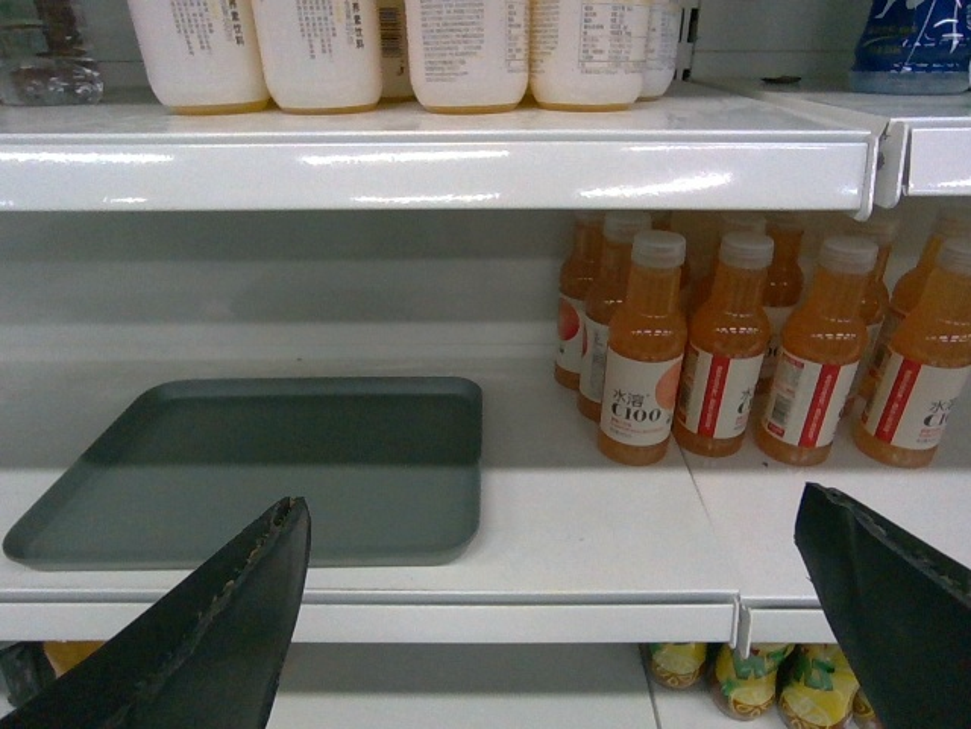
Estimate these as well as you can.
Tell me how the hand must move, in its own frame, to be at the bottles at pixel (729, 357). 175 mm to the right, 164 mm down, 360 mm forward
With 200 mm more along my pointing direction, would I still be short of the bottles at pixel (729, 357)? Yep
